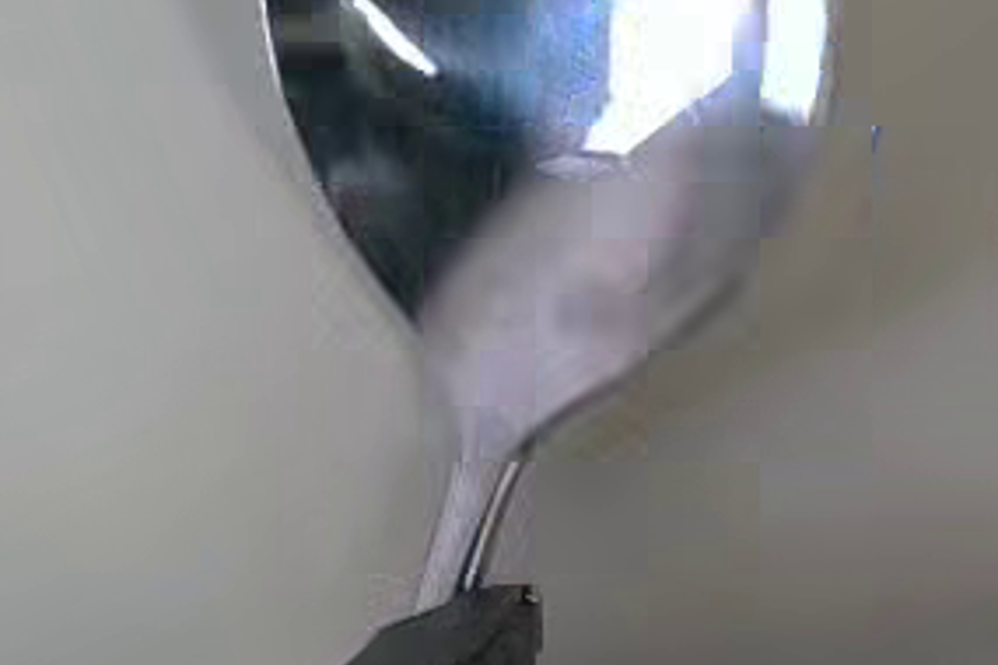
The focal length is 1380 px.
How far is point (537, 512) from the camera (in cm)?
10.3
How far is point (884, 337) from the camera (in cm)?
10.3
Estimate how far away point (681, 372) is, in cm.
10.3
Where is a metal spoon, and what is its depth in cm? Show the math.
Pixel: (527, 12)
Edges: (309, 161), (835, 13)
Span in the image = sqrt((835 - 309)^2 + (161 - 13)^2) = 546 px
Real span ≈ 3.8 cm
Depth = focal length * real span / span in the image = 1380 * 3.8 / 546 = 9.6 cm
